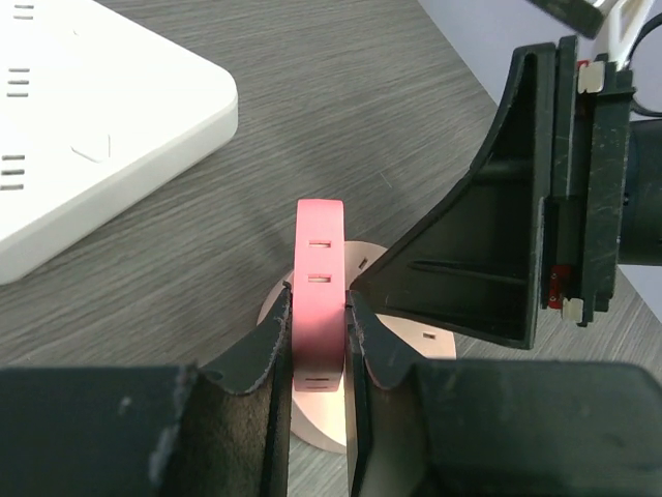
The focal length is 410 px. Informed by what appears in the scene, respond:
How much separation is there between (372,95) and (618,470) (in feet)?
0.998

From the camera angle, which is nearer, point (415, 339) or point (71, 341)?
point (71, 341)

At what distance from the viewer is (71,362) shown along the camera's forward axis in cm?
16.2

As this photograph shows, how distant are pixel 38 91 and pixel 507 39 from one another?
0.413 metres

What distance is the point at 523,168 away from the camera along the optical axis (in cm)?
13.4

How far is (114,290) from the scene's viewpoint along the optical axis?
179 mm

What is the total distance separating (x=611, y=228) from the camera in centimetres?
13.2

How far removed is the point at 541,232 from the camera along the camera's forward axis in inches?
5.15

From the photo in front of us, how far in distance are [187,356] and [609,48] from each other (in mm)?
205

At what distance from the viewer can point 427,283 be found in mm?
165

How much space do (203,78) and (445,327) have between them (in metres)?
0.152

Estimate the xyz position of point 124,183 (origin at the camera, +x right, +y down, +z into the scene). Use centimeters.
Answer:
(-8.6, -2.8, 16.7)

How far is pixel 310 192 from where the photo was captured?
0.803 ft

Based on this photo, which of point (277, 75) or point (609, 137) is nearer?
point (609, 137)

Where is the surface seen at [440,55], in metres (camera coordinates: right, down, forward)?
(0.098, -0.177, 0.365)

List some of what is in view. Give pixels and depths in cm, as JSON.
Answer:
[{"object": "socket", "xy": [310, 419], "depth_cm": 17.3}, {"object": "red plug", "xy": [318, 300], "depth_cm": 12.3}]

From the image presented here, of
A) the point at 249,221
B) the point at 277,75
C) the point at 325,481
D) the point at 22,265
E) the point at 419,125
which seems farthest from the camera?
the point at 419,125

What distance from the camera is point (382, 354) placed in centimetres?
9.0
